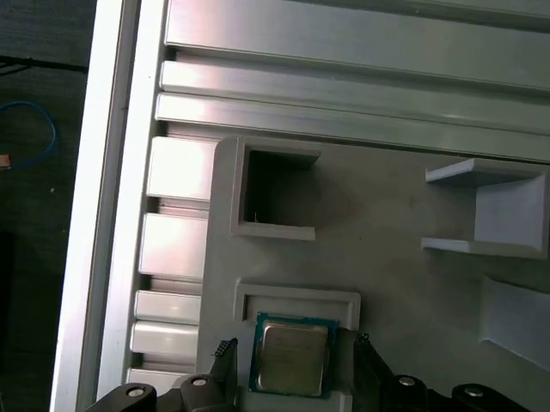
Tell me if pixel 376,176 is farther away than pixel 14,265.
Nope
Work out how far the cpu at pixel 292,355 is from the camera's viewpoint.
Approximately 154mm
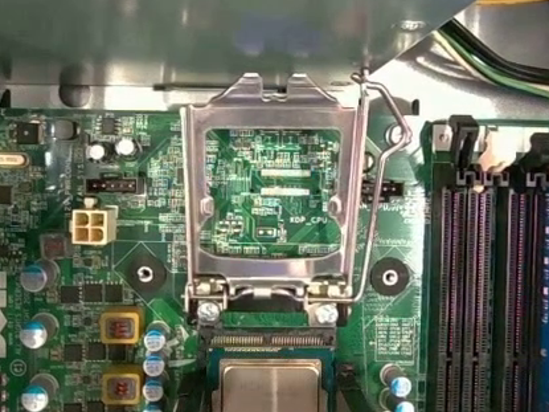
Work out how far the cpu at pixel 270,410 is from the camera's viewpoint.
Approximately 154mm
